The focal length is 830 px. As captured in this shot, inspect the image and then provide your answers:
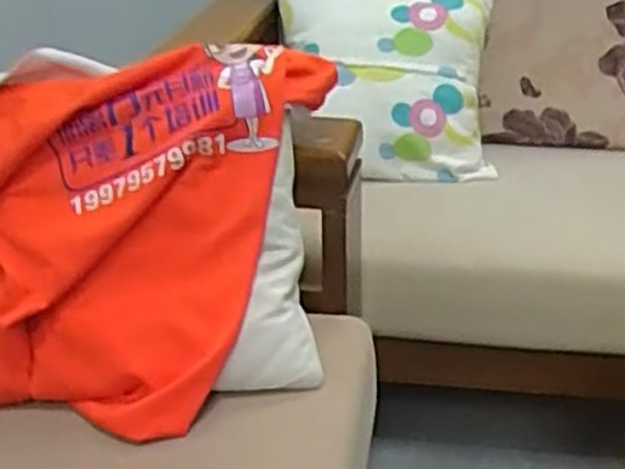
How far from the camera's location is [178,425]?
817 mm

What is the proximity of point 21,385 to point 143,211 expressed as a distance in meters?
0.219

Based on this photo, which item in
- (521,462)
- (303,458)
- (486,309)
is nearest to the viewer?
(303,458)

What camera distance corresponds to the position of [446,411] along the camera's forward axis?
1.370 meters

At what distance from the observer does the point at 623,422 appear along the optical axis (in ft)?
4.150

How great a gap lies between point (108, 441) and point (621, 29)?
1.104 m

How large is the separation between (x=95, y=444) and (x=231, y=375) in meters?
0.150

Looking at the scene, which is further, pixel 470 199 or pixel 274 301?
pixel 470 199

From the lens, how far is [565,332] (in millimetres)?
1075

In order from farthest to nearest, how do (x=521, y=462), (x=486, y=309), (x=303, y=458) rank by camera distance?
1. (x=521, y=462)
2. (x=486, y=309)
3. (x=303, y=458)

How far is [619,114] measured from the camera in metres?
1.452

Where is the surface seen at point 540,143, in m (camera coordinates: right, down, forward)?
(0.421, -0.168, 1.505)

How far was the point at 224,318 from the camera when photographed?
821 mm

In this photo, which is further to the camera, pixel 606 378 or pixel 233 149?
pixel 606 378

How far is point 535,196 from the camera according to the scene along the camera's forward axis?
1354mm

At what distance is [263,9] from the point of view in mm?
1574

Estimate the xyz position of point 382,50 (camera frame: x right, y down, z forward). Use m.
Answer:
(0.113, -0.299, 1.339)

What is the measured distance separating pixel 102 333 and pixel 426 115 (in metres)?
0.694

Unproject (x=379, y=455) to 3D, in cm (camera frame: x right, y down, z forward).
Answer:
(10.6, 34.7, 130.3)

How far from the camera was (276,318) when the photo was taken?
0.843 meters

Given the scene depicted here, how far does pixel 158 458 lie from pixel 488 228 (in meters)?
0.743

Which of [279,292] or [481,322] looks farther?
[481,322]

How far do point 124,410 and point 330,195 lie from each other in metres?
0.305
